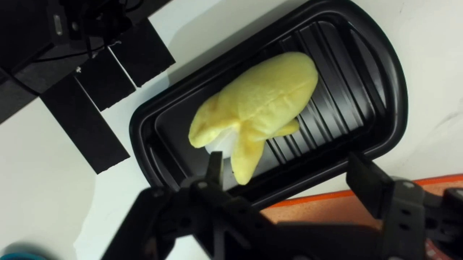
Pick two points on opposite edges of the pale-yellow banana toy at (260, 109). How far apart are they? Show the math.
Real size ≈ 7.4 cm
Endpoints: (231, 82), (286, 134)
Size in the image = √((286 - 231)² + (134 - 82)²) = 76 px
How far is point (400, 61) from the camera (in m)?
0.246
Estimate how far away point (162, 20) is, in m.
0.253
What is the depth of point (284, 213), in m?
0.305
